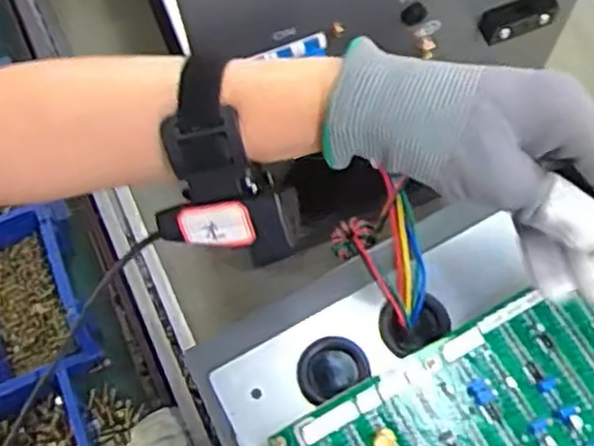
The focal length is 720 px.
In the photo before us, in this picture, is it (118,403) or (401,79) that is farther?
(118,403)

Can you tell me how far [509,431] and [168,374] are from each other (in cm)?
41.0

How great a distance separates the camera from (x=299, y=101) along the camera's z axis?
32.6cm

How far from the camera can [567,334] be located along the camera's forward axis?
1.299ft

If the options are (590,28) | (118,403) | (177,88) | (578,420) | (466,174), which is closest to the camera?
(466,174)

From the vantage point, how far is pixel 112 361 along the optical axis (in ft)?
2.27

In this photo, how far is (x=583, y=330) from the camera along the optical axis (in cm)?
39.7

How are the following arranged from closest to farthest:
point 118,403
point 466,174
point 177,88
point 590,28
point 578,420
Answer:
point 466,174 < point 177,88 < point 578,420 < point 118,403 < point 590,28

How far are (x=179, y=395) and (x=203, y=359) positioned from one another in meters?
0.30

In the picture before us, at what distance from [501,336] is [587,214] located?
12.1cm

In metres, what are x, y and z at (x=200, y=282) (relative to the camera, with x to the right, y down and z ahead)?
(-0.093, 0.057, 0.690)

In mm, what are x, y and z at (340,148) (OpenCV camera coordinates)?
(20, -34, 327)

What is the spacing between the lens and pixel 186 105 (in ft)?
1.07

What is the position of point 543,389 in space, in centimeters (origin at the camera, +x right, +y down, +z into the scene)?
(13.1, 8.8, 38.2)

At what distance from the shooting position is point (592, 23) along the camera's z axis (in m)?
0.84

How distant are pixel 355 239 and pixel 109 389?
0.34 metres

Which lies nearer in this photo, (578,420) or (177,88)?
(177,88)

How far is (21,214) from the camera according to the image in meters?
0.68

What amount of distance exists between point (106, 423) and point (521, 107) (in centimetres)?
51.6

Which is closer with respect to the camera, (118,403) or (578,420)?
(578,420)

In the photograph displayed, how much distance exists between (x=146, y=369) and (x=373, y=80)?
1.535ft

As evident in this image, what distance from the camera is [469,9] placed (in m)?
0.46

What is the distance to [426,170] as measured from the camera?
307 millimetres
